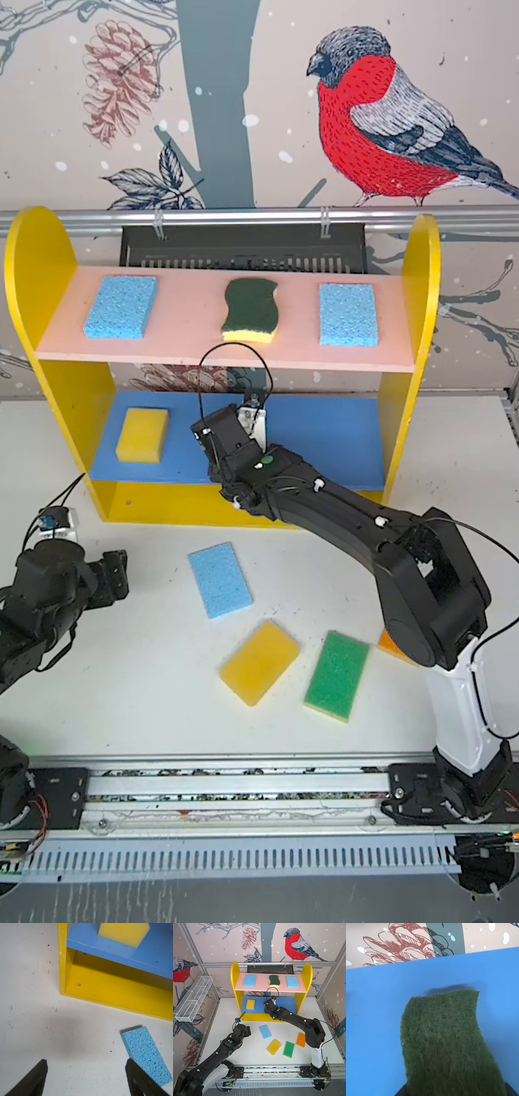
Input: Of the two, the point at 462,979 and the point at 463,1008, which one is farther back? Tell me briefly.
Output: The point at 462,979, I'd say.
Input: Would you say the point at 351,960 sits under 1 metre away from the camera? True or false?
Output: True
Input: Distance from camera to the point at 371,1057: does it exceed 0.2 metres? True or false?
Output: False
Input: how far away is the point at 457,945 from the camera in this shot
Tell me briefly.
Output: About 0.358 metres from the camera.
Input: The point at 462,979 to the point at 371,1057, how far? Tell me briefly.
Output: ~0.123 metres
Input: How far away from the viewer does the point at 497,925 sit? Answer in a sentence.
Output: The point at 497,925 sits about 0.307 metres away.
